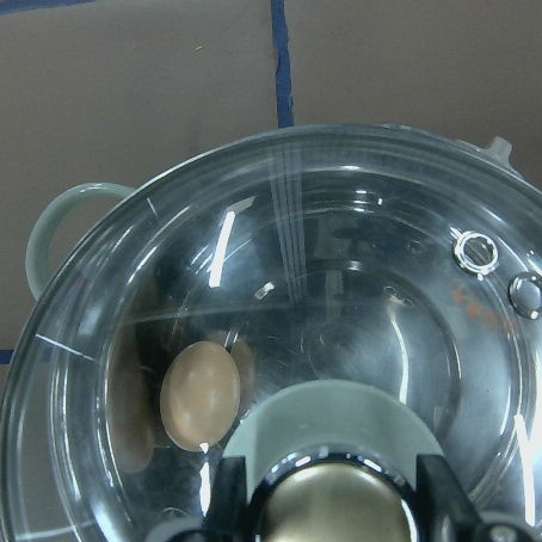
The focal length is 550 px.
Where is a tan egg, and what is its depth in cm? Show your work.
Position in the image: (199, 393)
Opposite edges: (199, 342), (199, 450)
Size in pixels = 450 - 342 = 108 px
Physical size ≈ 5.5 cm
Distance = focal length · physical size / size in pixels = 550 · 5.5 / 108 = 28.0 cm
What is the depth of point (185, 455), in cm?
27.3
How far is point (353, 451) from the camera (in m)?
0.140
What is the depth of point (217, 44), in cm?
35.6
